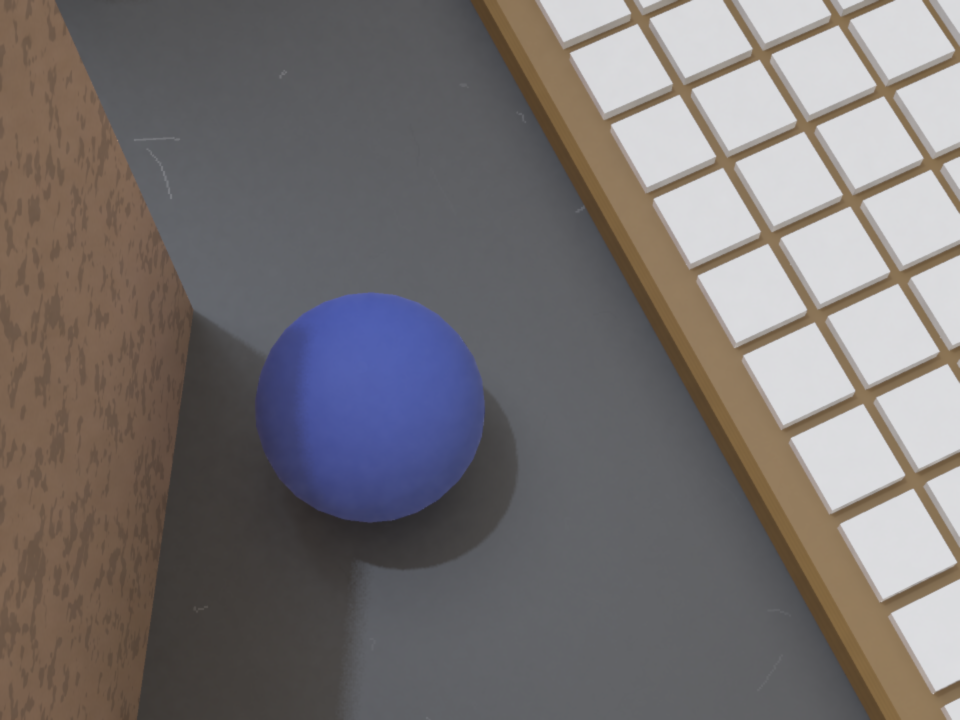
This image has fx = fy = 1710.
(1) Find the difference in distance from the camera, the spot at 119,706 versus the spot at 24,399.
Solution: 6.9 centimetres
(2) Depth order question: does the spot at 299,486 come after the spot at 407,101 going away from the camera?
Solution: no
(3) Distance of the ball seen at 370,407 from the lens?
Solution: 30.7 centimetres
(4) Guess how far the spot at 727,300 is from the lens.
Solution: 34.1 centimetres
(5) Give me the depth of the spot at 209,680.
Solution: 33.3 centimetres
